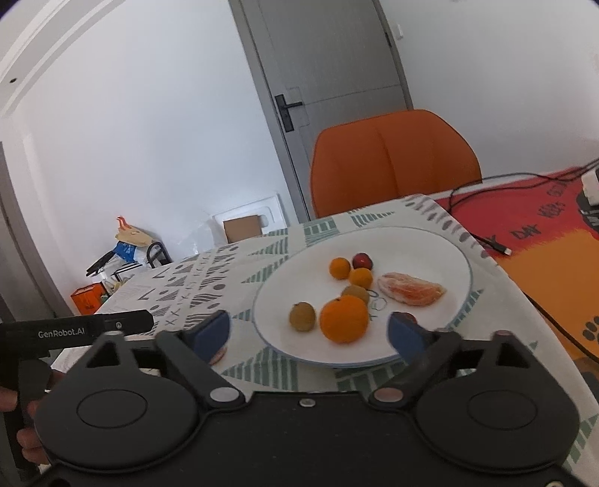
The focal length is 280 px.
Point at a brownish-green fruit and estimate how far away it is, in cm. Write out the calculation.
Location: (301, 317)
Endpoints: (302, 302), (302, 332)
Apparent size = 332 - 302 = 30 px
Actual size ≈ 2.8 cm
Depth = focal length × actual size / apparent size = 280 × 2.8 / 30 = 26.1 cm
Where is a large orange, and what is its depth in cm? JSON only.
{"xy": [343, 318], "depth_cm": 21.8}
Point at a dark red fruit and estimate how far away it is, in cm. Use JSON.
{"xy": [362, 260], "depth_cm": 30.1}
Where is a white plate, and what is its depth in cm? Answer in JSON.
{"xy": [431, 247], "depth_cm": 27.2}
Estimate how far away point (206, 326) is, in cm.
10.6
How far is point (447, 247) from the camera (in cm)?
25.3
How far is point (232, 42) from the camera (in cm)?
129.9
